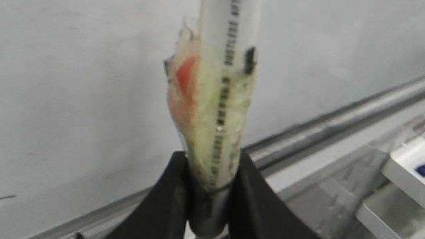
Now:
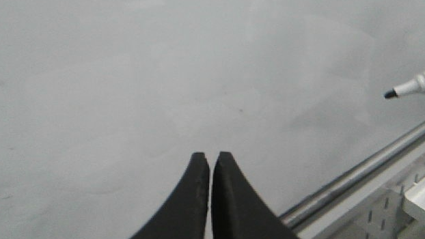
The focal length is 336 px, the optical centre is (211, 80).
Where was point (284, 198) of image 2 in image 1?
[261, 118]
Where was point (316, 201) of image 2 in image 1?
[304, 135]
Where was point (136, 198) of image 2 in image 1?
out of view
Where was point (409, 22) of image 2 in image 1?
out of view
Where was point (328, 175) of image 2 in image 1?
[332, 99]
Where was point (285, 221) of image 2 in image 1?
[253, 157]
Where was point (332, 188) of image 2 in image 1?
[329, 122]
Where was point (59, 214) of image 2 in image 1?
out of view
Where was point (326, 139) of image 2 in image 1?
[352, 33]
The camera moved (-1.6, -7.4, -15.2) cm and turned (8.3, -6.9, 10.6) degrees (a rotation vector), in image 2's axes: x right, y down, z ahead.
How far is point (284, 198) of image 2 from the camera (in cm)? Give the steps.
Match in image 1: (261, 118)
Lens distortion: small
Without the rotation = (261, 118) rotated by (-8.3, 6.9, -10.6) degrees = (316, 156)
Shift in y = 156 - 198 = -42 px
Pixels from centre = 156 - 80 = 76 px
Depth = (focal length × move down - pixels from centre × move ahead) / shift = (336 × (-7.4) - 76 × (-15.2)) / (-42) = (-2486.4 - (-1155.2)) / (-42) = -1331.2 / (-42) = 31.7 cm
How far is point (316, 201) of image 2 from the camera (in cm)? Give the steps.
Match in image 1: (304, 135)
Lens distortion: small
Without the rotation = (304, 135) rotated by (-8.3, 6.9, -10.6) degrees = (367, 166)
Shift in x = 367 - 316 = 51 px
Pixels from centre = 367 - 211 = 156 px
Depth = (focal length × move right - pixels from centre × move ahead) / shift = (336 × (-1.6) - 156 × (-15.2)) / 51 = (-537.6 - (-2371.2)) / 51 = 1833.6 / 51 = 36.0 cm
